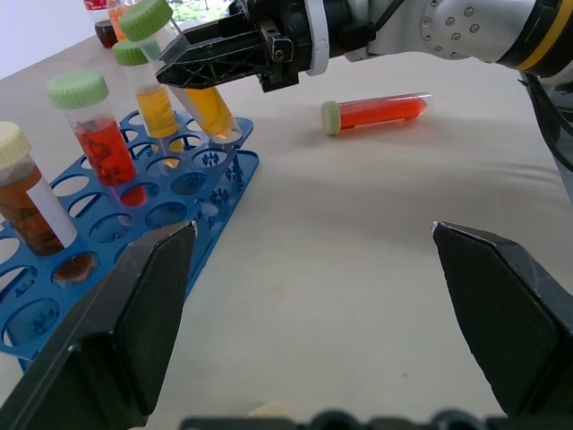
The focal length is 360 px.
Q: Is the camera more than 100 cm away from pixel 431,104?
A: No.
Q: Is the camera more than 60 cm away from the orange-red tube near 376,112?
A: No.
Q: Is the camera more than 30 cm away from pixel 46,69?
A: Yes.
Q: Is the camera more than 3 cm away from pixel 523,352?
A: Yes.
Q: Is the camera more than 80 cm away from pixel 423,145?
A: No.
Q: Is the camera more than 20 cm away from pixel 307,201?
A: Yes.
